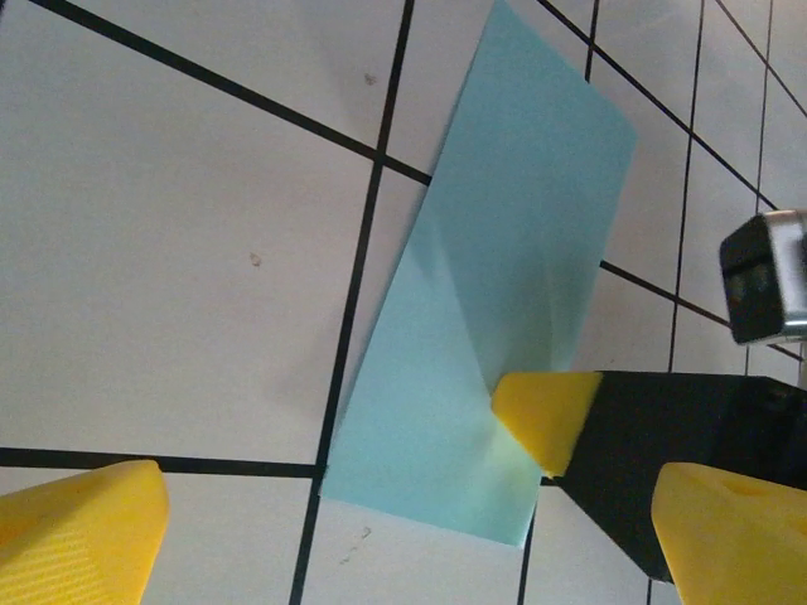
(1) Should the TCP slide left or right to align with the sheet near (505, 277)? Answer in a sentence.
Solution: For alignment with the sheet, the direction of travel is right.
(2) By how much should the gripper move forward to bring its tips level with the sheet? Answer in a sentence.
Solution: The fingertips would come level with the sheet after a forward move of 11.1 cm.
